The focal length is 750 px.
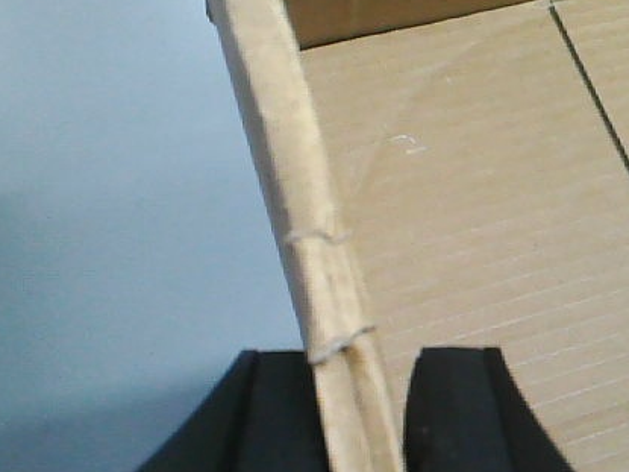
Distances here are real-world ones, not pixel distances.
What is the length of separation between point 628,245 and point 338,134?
0.129 m

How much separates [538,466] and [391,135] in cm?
24.3

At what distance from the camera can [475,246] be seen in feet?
0.987

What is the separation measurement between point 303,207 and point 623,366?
0.231 meters

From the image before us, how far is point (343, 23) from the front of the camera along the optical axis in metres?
0.323

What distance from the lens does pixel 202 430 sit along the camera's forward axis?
91mm

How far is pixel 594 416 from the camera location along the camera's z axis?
27.9 centimetres

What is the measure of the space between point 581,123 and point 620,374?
0.356 ft

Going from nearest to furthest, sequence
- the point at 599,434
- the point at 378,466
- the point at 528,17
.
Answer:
the point at 378,466 → the point at 599,434 → the point at 528,17

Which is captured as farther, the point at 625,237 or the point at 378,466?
the point at 625,237

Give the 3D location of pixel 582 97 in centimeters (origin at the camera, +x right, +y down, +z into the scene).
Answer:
(12.0, -6.2, 32.7)

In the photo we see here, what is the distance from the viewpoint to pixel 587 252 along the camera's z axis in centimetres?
30.2

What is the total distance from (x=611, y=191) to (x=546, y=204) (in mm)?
30

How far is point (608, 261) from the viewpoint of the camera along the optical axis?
30.1cm

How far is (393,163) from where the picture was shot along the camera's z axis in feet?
1.028

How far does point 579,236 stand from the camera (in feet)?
0.998

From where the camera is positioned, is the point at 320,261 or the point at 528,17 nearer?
the point at 320,261

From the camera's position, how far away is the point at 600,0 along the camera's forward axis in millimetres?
341

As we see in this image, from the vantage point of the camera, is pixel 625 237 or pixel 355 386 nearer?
pixel 355 386

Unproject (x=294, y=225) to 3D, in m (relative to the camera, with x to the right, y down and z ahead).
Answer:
(-0.003, -0.001, 0.095)

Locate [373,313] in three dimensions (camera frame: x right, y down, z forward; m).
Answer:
(0.023, 0.030, 0.289)

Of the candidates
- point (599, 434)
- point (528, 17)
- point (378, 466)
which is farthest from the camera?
point (528, 17)

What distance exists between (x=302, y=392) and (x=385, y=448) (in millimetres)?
15
